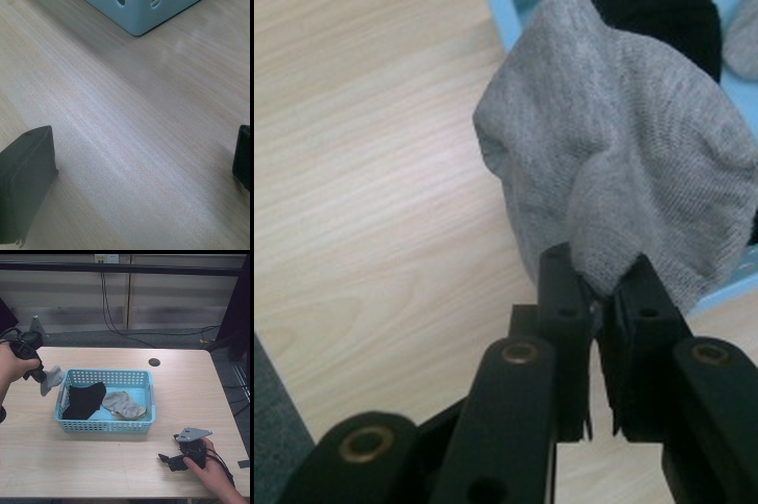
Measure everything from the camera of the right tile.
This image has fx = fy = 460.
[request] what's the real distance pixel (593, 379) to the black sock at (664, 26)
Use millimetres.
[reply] around 230mm
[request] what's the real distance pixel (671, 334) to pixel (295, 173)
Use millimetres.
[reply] around 281mm
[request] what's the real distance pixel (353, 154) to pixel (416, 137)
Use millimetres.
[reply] around 41mm
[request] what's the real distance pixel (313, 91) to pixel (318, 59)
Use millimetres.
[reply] around 19mm
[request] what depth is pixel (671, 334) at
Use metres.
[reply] around 0.076m
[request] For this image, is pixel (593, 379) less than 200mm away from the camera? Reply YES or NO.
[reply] NO
